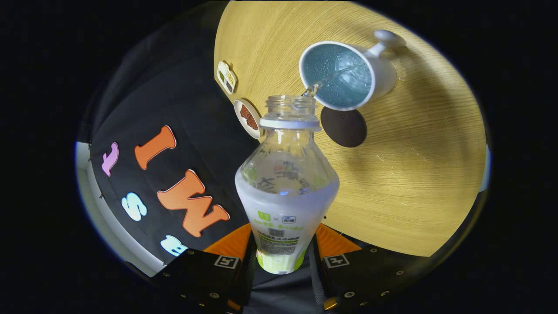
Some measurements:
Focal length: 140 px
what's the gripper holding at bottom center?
It's a clear plastic bottle with its cap off.
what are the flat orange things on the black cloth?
letter cutouts
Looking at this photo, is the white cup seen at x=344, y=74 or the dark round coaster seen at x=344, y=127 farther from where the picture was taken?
dark round coaster
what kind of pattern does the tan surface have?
wood grain
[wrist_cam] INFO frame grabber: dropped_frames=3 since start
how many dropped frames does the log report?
3 frames
